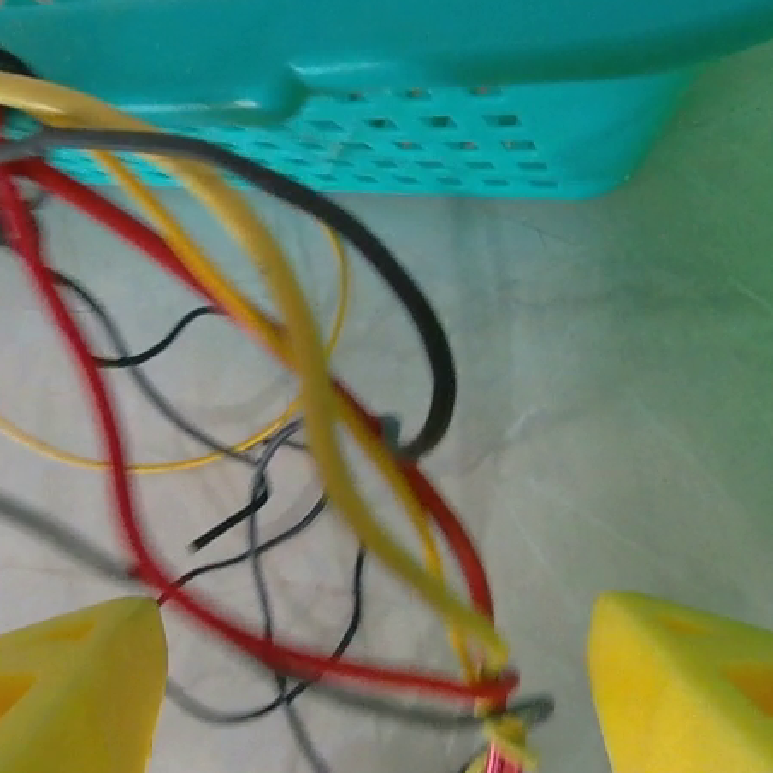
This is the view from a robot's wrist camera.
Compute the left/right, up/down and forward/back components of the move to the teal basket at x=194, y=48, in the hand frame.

left by 2.0 cm; up by 7.2 cm; forward by 1.3 cm

